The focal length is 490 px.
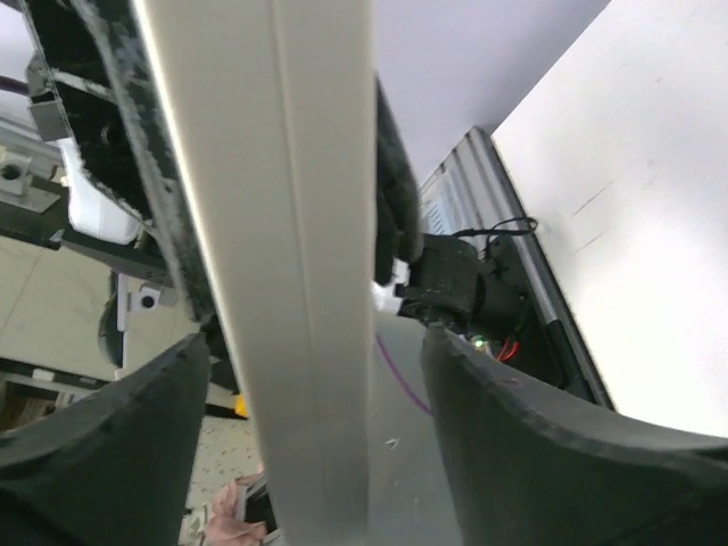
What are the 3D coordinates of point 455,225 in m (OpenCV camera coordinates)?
(0.122, -0.064, 0.680)

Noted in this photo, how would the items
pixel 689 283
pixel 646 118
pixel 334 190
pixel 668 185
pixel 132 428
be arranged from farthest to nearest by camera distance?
pixel 646 118 > pixel 668 185 > pixel 689 283 > pixel 132 428 > pixel 334 190

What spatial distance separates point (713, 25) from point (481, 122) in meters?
0.305

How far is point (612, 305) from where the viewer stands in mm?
438

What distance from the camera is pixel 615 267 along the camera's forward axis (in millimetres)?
447

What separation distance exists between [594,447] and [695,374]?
0.365m

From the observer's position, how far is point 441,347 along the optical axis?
127mm

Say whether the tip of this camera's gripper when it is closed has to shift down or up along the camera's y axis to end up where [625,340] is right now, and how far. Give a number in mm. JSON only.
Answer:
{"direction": "down", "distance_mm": 36}

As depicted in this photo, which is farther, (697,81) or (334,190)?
(697,81)

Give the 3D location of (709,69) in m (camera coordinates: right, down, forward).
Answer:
(0.287, -0.170, 0.435)

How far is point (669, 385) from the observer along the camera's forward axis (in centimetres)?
37.5

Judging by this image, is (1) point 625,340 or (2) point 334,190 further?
(1) point 625,340

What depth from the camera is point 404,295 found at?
45.4cm

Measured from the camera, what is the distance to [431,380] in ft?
0.446

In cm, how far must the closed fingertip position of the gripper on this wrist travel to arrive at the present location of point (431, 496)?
47.1

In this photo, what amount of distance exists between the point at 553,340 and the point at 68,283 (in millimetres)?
2634

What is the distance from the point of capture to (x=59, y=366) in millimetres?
2328

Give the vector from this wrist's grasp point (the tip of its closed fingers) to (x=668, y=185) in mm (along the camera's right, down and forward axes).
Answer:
(267, -92, 282)

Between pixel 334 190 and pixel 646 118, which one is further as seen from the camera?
pixel 646 118

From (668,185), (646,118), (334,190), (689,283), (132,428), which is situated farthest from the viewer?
(646,118)

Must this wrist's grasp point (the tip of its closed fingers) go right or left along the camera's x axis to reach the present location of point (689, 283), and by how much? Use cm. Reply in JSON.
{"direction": "right", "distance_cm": 25.7}

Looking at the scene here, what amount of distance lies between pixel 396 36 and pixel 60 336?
8.041 feet

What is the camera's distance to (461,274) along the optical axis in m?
0.466

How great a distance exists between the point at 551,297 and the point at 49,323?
102.42 inches

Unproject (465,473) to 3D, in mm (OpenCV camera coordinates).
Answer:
(21, 43, 106)

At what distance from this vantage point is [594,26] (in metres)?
0.575

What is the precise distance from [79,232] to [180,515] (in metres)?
0.366
